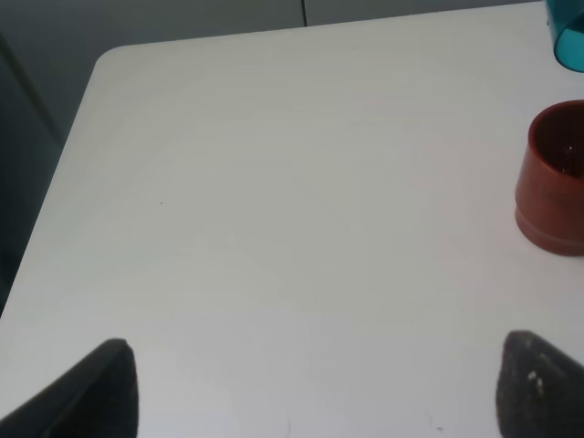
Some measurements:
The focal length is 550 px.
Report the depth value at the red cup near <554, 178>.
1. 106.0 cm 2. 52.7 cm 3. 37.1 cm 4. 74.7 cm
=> 3.
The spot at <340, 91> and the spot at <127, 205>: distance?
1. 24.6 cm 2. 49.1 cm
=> 1.
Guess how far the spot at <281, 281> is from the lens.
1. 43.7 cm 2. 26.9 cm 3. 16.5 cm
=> 1.
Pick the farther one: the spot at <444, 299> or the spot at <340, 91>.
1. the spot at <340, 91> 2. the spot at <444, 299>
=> 1.
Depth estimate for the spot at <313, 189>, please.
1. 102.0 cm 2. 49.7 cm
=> 2.
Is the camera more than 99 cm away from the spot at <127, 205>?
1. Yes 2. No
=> 2.
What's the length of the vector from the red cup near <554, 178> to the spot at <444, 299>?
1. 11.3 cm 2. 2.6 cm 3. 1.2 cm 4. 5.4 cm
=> 1.
